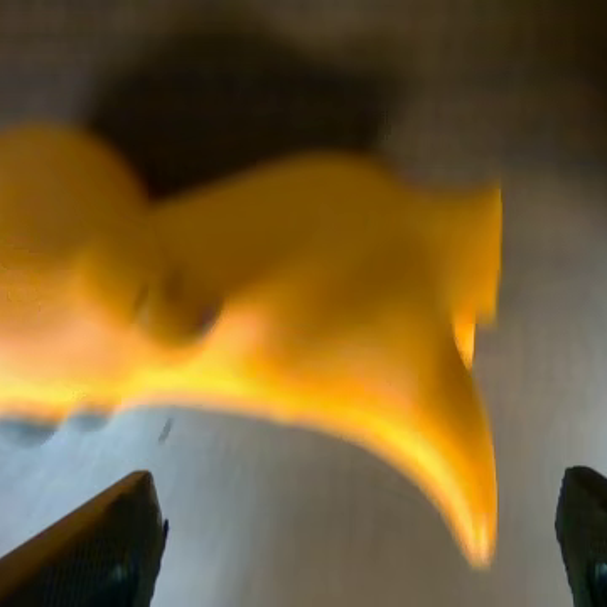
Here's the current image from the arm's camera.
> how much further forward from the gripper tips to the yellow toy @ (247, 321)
approximately 2.0 centimetres
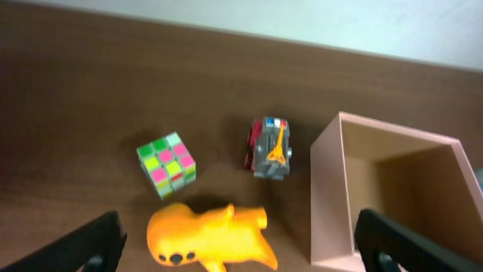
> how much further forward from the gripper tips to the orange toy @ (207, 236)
approximately 12.1 centimetres
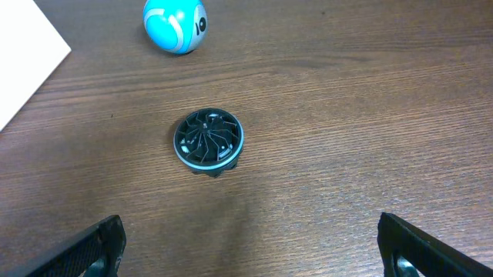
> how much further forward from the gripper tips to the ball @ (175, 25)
approximately 17.1 centimetres
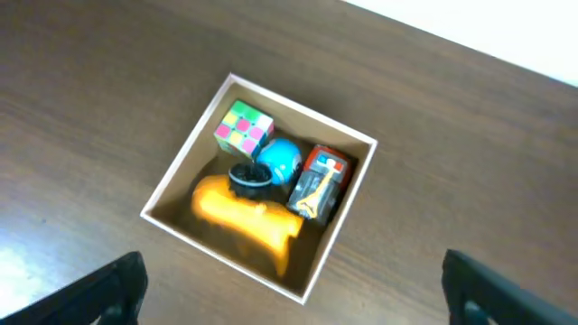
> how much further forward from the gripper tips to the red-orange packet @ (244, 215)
approximately 21.1 centimetres
